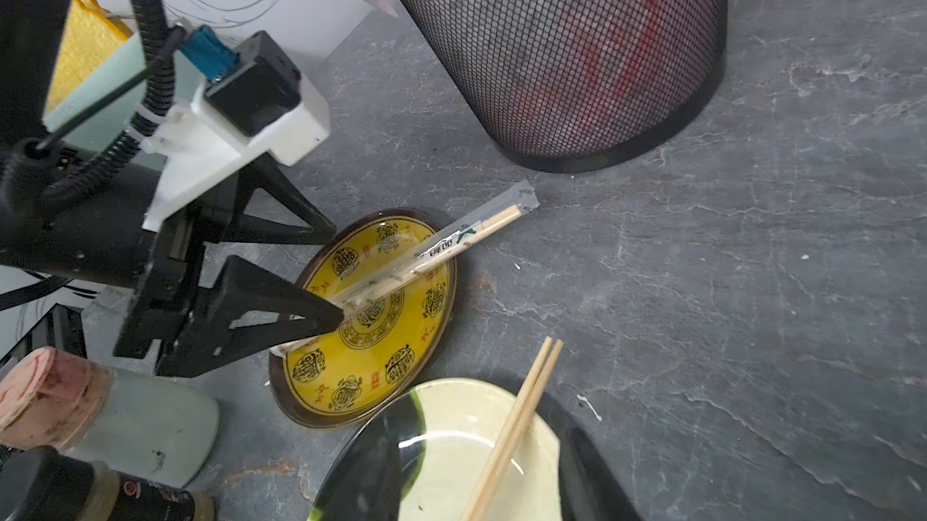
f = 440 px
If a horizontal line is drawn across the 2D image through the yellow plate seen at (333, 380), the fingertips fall below it.
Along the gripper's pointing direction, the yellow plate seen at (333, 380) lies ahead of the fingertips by 0.147 m.
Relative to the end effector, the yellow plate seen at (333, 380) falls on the left.
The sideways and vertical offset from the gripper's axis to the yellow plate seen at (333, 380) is 0.096 m to the left and 0.141 m down.
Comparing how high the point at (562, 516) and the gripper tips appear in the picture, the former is lower.
